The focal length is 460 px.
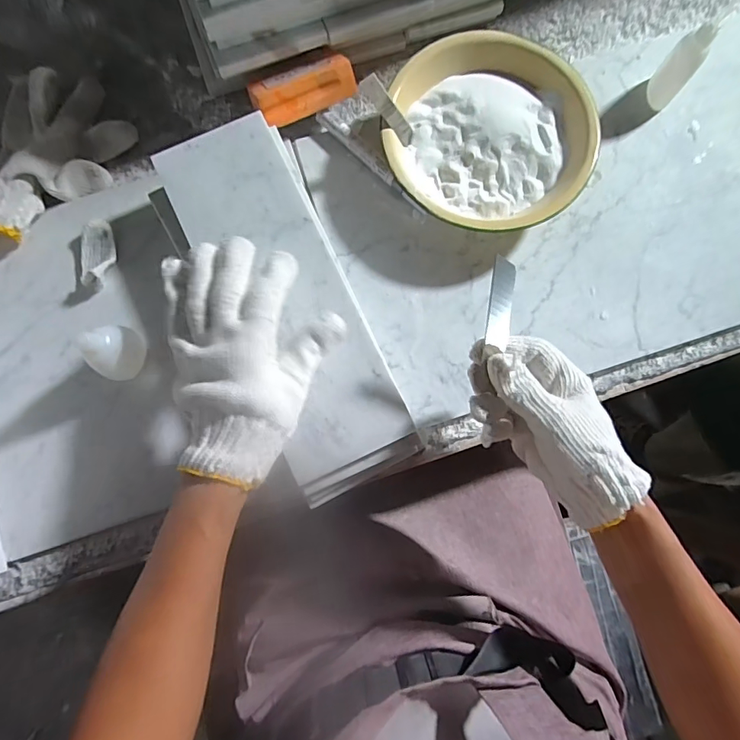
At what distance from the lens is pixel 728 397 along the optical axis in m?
0.772

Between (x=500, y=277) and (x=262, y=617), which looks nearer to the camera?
(x=500, y=277)

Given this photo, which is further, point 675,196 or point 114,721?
point 675,196

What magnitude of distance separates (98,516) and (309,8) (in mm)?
488

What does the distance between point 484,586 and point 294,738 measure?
203mm

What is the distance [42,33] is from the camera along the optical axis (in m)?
0.488

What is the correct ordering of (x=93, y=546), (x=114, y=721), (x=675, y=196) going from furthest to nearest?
(x=675, y=196) → (x=93, y=546) → (x=114, y=721)

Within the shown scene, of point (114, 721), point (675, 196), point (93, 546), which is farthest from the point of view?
point (675, 196)

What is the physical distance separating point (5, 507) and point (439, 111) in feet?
1.756

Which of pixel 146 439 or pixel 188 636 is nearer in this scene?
pixel 188 636

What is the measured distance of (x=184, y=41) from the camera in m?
0.490

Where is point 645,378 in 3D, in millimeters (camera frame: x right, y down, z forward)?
(257, 7, 426)

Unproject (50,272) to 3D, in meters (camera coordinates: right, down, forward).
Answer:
(-0.304, -0.093, 0.435)

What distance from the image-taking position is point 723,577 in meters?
1.084

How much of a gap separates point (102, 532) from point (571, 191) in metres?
0.513

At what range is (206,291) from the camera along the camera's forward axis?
13.06 inches

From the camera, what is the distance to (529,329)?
0.422 meters

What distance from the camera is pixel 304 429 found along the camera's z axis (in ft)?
1.164

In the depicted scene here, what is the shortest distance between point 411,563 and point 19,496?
0.361m

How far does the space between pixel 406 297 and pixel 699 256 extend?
0.923 ft

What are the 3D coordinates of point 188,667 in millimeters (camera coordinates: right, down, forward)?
(-114, 187, 287)

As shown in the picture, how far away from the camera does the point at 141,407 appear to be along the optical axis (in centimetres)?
41.1

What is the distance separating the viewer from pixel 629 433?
119.0 centimetres
